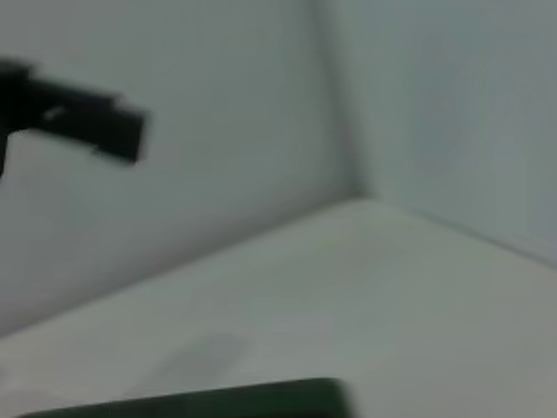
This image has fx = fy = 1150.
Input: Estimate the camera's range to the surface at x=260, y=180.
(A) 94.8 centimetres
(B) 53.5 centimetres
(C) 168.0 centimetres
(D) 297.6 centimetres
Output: A
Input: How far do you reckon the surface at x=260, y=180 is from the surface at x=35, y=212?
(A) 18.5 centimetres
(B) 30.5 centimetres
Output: A
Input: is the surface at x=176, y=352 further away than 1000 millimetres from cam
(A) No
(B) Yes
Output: A
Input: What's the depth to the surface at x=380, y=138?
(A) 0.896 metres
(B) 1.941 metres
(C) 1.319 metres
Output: A
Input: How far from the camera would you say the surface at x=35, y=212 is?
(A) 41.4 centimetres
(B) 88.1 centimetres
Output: B
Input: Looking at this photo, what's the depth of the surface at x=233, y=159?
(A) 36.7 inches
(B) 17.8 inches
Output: A
